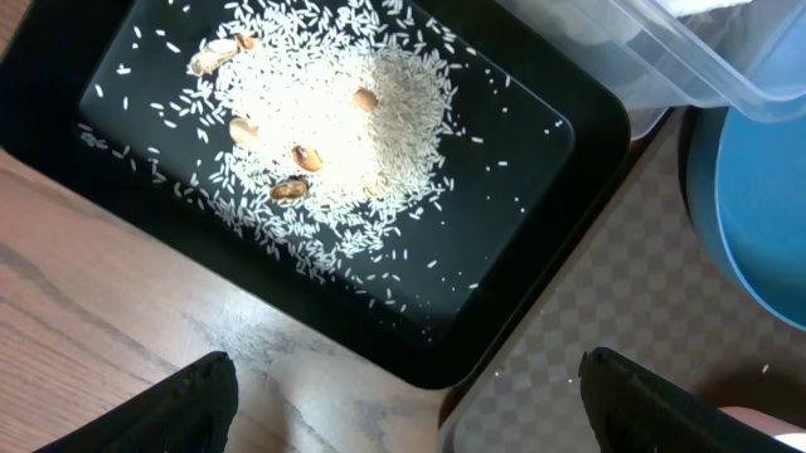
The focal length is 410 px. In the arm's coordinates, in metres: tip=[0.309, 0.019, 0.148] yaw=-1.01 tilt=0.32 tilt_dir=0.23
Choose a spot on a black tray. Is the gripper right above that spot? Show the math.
Black tray: at (508, 244)
Where the gripper would land: (376, 244)
Gap right in the image ≈ 0.082 m
Gap up in the image ≈ -0.001 m
Image right, in the arm's axes = (cos(yaw), sin(yaw)) = (cos(-1.01), sin(-1.01)) = (0.532, -0.847)
Image up, in the arm's axes = (-sin(yaw), cos(yaw)) = (0.847, 0.532)
Move = gap right × image right + gap up × image up = 0.082 × (0.532, -0.847) + (-0.001) × (0.847, 0.532) = (0.043, -0.070) m
Target = tip + move = (0.309, 0.019) + (0.043, -0.070) = (0.352, -0.051) m
Distance to move = √(0.043² + (-0.070)²) = 0.082 m
Lined up (within 0.02 m)? 0.082 ≥ 0.02, so no
